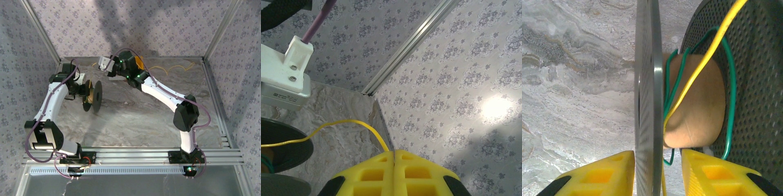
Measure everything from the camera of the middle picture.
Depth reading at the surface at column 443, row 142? 46.7 centimeters
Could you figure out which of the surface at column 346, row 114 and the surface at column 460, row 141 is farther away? The surface at column 346, row 114
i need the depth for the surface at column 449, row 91 48.5 centimeters
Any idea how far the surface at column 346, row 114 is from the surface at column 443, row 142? 32.7 centimeters
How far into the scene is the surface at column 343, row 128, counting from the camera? 50.3 centimeters
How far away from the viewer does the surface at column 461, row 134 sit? 43.6 centimeters
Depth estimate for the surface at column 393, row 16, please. 51.7 centimeters
